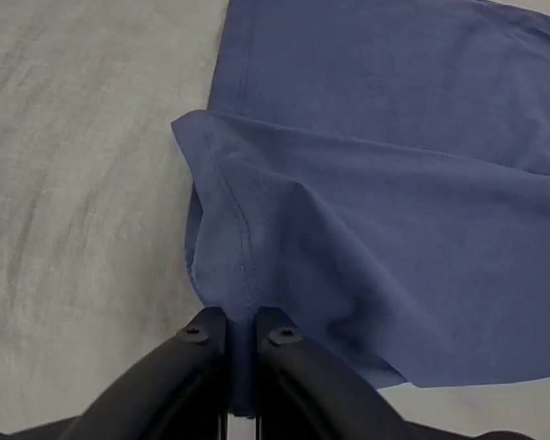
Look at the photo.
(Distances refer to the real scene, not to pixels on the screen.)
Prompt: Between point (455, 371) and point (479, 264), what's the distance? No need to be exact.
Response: Roughly 58 millimeters in a straight line.

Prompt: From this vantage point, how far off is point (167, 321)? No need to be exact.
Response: Somewhere near 148 millimeters.

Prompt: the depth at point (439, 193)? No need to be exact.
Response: It's roughly 189 millimeters from the lens.

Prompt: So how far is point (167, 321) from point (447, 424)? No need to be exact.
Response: Straight line: 141 millimeters.

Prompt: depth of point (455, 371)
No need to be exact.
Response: It's about 161 millimeters away.

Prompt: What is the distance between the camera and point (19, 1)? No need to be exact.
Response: Estimated at 207 millimeters.

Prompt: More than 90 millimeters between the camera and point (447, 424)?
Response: Yes.

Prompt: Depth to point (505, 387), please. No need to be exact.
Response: Close to 162 millimeters.

